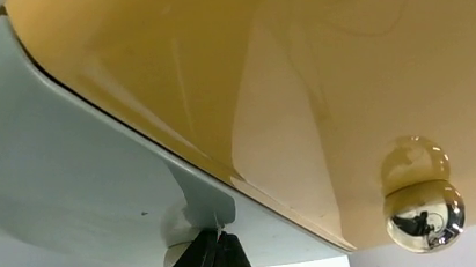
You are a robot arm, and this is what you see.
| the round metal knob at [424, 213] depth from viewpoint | 13.1 centimeters |
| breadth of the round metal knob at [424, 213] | 2.3 centimeters |
